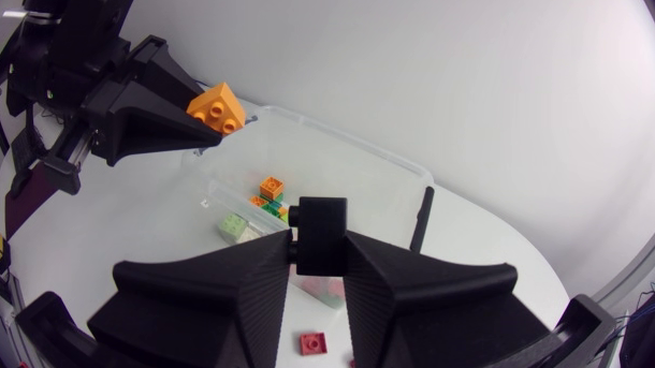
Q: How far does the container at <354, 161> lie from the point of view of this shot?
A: approximately 0.357 m
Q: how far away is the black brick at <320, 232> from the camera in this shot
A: approximately 0.101 m
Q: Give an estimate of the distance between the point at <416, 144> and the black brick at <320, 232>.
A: approximately 0.541 m
